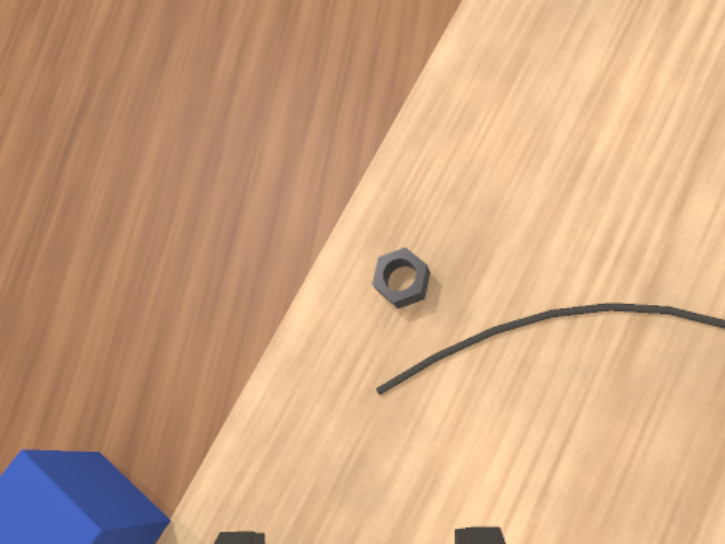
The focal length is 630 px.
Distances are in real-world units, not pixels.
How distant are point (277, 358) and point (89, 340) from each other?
8.4 centimetres

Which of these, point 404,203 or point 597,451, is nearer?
point 597,451

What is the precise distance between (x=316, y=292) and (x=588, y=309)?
0.345 ft

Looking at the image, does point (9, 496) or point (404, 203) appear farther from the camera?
point (404, 203)

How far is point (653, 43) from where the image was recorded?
250mm

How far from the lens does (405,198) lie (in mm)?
256

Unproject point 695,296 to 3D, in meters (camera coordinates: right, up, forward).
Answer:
(0.120, -0.009, 0.217)

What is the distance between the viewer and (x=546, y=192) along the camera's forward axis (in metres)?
0.242

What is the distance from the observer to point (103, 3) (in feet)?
1.079

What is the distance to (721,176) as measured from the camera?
0.227m

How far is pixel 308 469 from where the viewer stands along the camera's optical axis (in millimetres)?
233

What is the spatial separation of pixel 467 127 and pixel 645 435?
13.8cm

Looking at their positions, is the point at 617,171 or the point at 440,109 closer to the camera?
the point at 617,171

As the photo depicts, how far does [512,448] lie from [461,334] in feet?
0.146

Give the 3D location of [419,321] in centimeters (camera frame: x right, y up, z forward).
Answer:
(2.2, -1.9, 23.9)

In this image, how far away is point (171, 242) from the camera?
10.90 inches

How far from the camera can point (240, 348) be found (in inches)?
10.02
